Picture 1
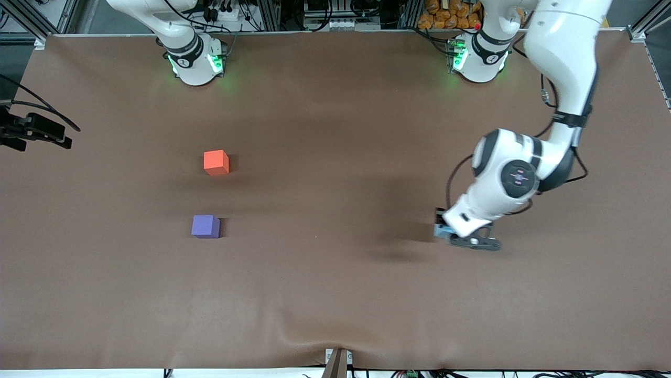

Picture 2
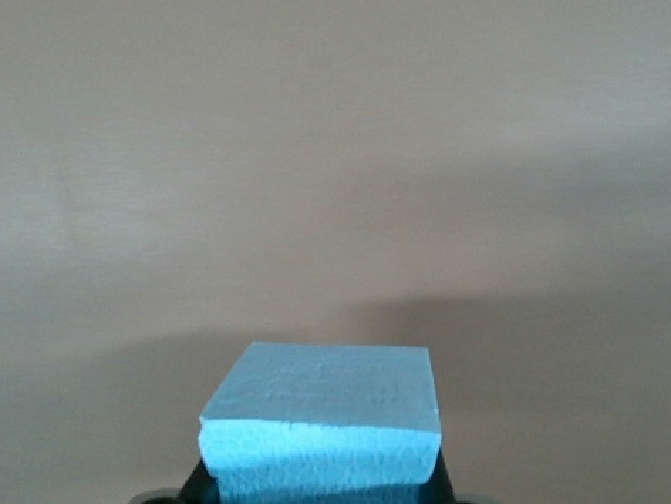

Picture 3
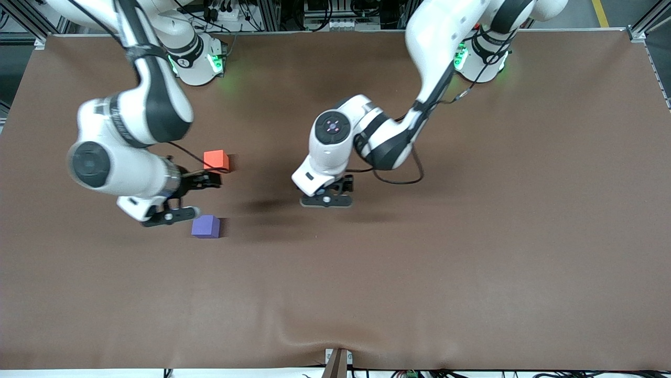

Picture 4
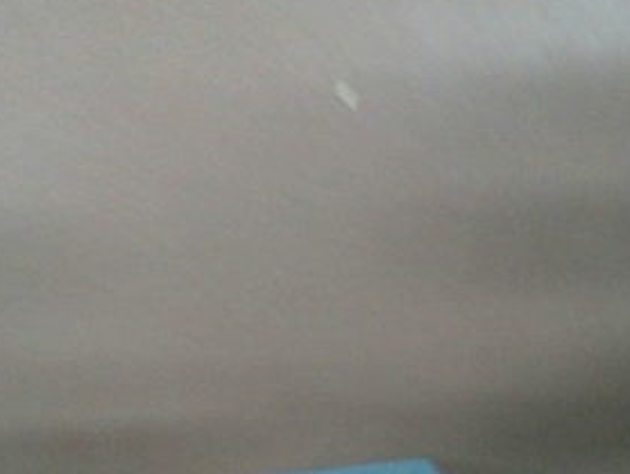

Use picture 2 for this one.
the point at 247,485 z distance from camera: 4.8 in
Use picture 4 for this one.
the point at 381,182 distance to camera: 11.1 in
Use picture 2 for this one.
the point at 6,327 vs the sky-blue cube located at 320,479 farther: the point at 6,327
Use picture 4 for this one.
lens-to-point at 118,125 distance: 10.6 in
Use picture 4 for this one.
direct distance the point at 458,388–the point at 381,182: 2.9 in
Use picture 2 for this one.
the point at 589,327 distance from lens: 10.5 in
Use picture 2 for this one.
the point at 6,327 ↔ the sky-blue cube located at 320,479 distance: 8.5 in
